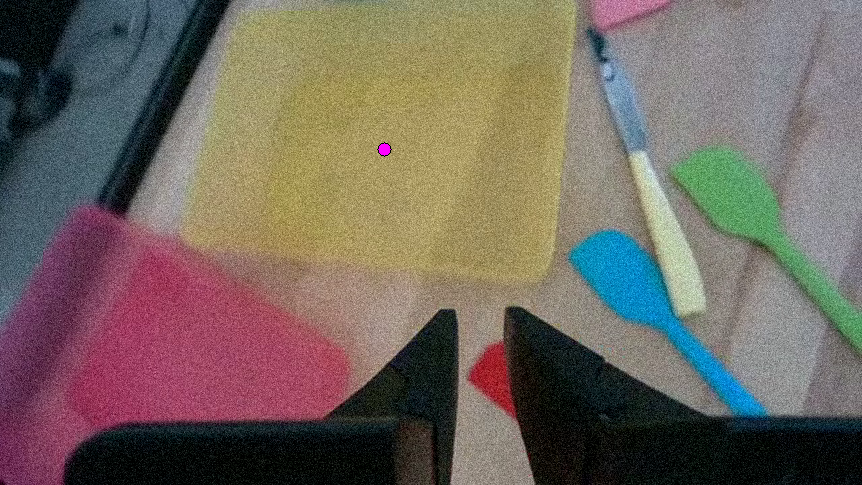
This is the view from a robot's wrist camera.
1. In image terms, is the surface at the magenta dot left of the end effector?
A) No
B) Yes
B
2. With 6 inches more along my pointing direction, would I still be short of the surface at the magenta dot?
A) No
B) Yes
B
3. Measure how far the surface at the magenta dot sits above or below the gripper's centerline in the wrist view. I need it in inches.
up 0.4 inches
